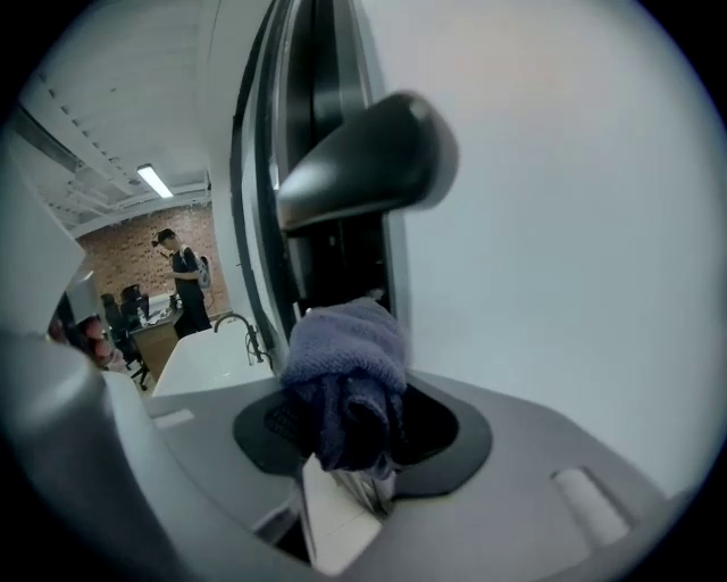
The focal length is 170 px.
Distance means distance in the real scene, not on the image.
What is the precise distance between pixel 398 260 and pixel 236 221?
184.2cm

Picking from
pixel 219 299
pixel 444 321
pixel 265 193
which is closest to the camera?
pixel 444 321

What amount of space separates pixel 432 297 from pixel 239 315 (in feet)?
3.504

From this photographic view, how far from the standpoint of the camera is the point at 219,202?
185.7 centimetres

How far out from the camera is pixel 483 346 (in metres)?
0.081

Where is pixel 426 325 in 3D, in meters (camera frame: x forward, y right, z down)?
(0.107, 0.042, 0.027)

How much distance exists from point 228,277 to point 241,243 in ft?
3.393

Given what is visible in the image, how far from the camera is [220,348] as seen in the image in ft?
4.095

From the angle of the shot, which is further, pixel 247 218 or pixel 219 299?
pixel 219 299

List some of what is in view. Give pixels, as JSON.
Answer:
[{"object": "bunched blue-grey terry cloth", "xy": [343, 363]}, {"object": "frosted glass door", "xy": [545, 229]}]

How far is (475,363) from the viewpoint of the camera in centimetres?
8.6

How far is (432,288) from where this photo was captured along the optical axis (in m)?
0.099

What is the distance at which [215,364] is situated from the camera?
1204 millimetres

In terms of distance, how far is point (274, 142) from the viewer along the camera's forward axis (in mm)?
127

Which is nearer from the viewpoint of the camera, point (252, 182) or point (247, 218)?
point (252, 182)

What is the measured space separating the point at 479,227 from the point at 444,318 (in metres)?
0.055

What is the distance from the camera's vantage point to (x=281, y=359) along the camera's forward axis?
5.006 ft

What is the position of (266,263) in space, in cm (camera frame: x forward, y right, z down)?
(17.0, -10.5, -2.4)
